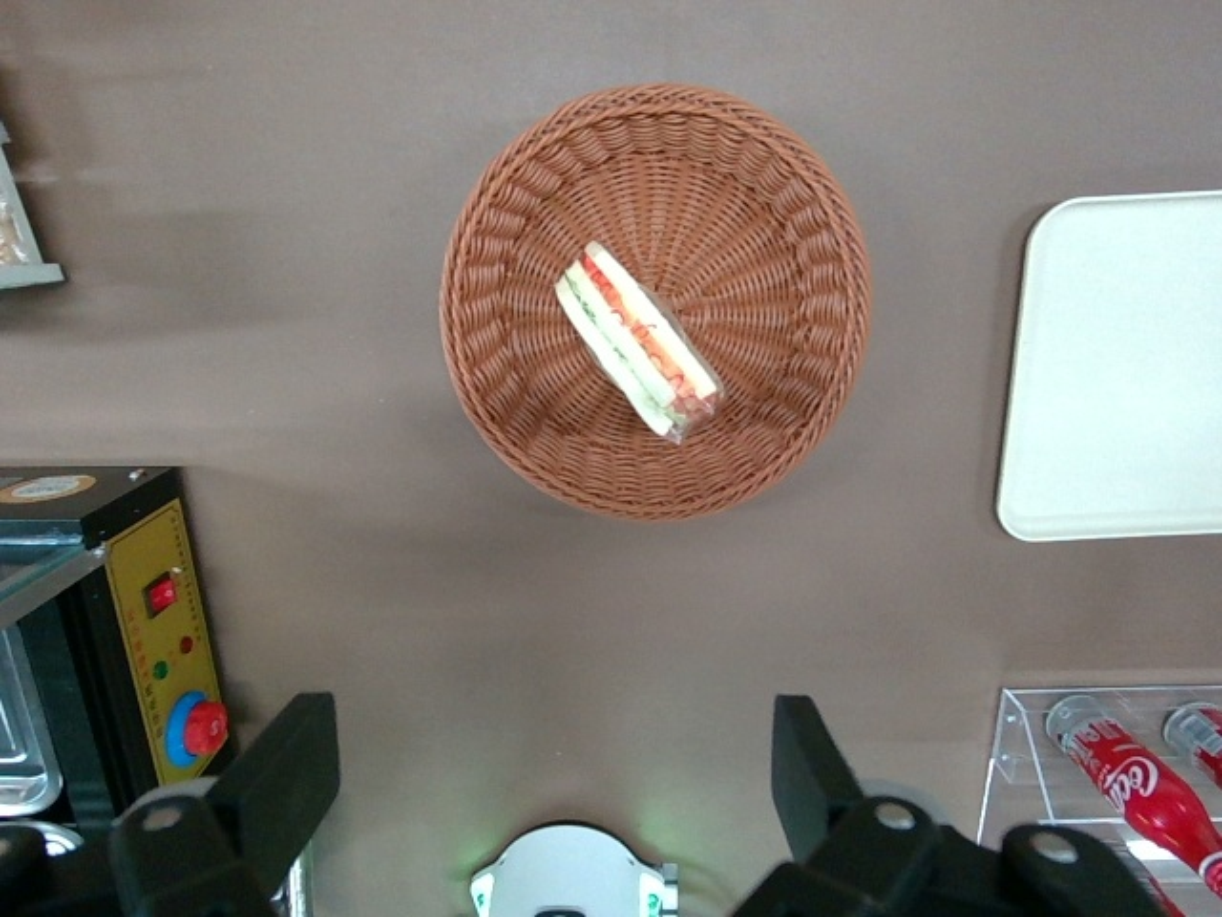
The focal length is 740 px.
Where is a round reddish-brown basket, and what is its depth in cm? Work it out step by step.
Pixel: (501, 411)
Opposite edges: (654, 85), (654, 518)
Apparent size = 518 - 85 = 433 px
Physical size: about 29.1 cm
Distance = focal length * physical size / apparent size = 740 * 29.1 / 433 = 49.7 cm
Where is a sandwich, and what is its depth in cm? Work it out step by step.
Pixel: (636, 344)
Opposite edges: (601, 368), (669, 315)
Apparent size = sqrt((669 - 601)^2 + (368 - 315)^2) = 86 px
Physical size: about 5.5 cm
Distance = focal length * physical size / apparent size = 740 * 5.5 / 86 = 47.3 cm
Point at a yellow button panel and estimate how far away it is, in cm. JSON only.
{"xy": [163, 621], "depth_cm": 56.4}
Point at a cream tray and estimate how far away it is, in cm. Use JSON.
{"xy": [1127, 363], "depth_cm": 56.6}
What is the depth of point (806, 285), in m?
0.54
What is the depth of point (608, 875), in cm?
66.4
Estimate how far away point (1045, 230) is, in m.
0.54
